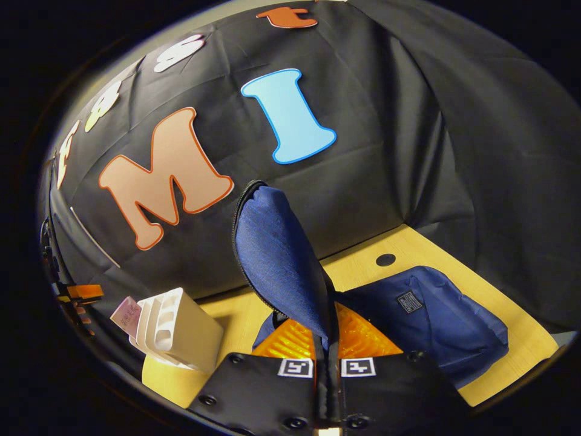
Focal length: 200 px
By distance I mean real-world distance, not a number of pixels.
Query: need distance pixel column 340, row 239 to pixel column 299, row 133
Reply in plain English.
Result: Approximately 32.7 centimeters.
Query: How far is pixel column 244, row 163 from pixel column 206, row 97? Reply in plain English.
Result: 21.5 centimeters or so.
Query: Estimate how far from the lens pixel column 265, row 134 is. Reply in plain English.
Result: Close to 37.5 centimeters.
Query: i need the depth for pixel column 364, row 129
Reply in plain English.
Result: It's 38.2 centimeters away.
Query: the depth at pixel column 299, row 133? Reply in plain English.
Result: It's about 37.8 centimeters away.
Query: Pixel column 244, row 163 vs pixel column 340, row 239, which is nearer the lens? Reply in plain English.
Result: Pixel column 244, row 163 is the nearer one.
Query: Quick one: depth of pixel column 206, row 97? Reply in plain English.
Result: Approximately 32.6 centimeters.
Query: Please give distance of pixel column 364, row 129 from pixel column 192, row 117. Reply in plain English.
Result: My estimate is 40.2 centimeters.
